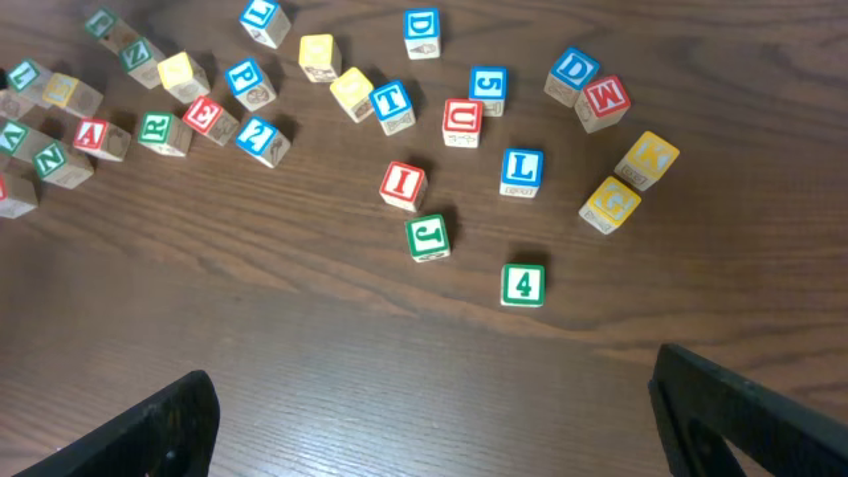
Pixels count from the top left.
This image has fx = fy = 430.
The block seen at x=614, y=200 has a width of 30 mm.
From where the picture was taken, the block seen at x=614, y=200 is about 327 mm away.
